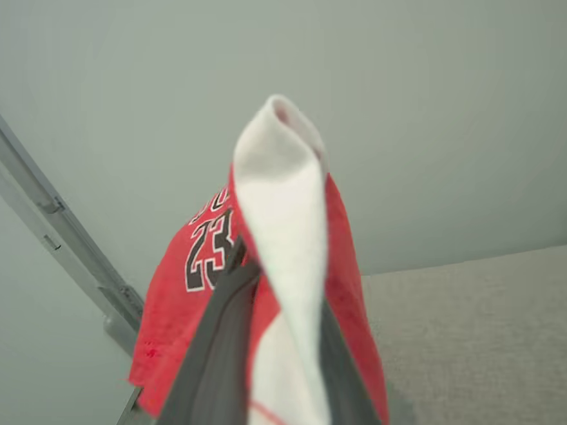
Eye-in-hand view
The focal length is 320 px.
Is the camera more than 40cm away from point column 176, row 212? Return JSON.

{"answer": true}

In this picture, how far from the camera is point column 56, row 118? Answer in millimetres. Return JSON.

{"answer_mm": 533}

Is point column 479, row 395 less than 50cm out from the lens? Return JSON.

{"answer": true}

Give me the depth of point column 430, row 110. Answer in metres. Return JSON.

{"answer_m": 0.478}

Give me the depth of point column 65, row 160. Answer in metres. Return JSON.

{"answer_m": 0.577}

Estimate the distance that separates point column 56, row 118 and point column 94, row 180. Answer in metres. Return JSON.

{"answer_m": 0.130}

